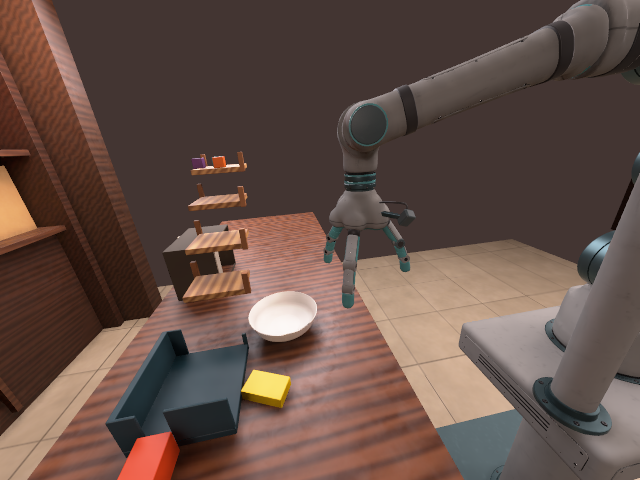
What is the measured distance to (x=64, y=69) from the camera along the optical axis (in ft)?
4.850

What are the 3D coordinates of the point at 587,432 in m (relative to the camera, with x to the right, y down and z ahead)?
(0.390, 0.281, 0.346)

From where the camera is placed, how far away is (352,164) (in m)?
0.409

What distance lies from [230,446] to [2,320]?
187.9 centimetres

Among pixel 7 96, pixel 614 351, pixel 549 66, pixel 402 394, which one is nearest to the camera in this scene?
pixel 549 66

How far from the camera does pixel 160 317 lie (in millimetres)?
718

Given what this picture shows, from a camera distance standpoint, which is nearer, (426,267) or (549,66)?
(549,66)

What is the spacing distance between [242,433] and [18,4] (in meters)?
2.426

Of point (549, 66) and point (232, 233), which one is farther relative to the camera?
point (232, 233)

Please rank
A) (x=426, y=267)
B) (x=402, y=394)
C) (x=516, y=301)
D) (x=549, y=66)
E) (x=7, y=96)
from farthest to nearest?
(x=426, y=267) > (x=516, y=301) > (x=7, y=96) > (x=402, y=394) > (x=549, y=66)

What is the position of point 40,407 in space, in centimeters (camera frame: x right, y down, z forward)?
(-164.0, 98.3, 139.3)

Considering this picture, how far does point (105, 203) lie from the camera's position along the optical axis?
1736mm

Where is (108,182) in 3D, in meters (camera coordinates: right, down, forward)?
(-1.549, -0.421, 1.738)

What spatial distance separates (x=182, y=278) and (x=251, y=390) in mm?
468

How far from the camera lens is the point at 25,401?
1388 millimetres

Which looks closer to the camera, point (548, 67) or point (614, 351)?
point (548, 67)

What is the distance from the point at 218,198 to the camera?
0.708m

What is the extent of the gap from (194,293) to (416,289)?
211.2 centimetres

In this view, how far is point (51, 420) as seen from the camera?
4.325 feet

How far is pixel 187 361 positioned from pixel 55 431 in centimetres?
151.5

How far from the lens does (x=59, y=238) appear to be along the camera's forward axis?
170.4cm

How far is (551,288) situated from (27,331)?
392.4 centimetres

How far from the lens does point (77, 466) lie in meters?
0.380
